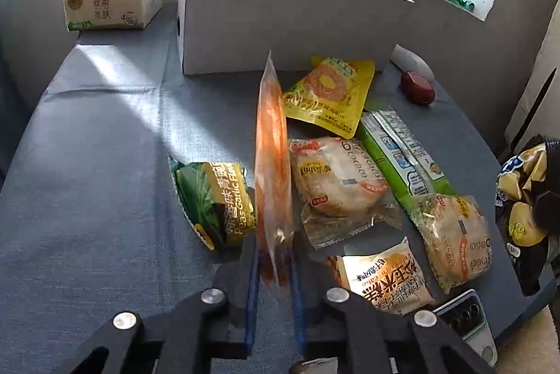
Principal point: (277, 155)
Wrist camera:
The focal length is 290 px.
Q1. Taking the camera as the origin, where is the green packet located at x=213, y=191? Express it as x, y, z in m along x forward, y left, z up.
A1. [0.163, 0.035, -0.015]

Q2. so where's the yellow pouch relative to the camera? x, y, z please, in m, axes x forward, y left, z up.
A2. [0.260, -0.052, 0.063]

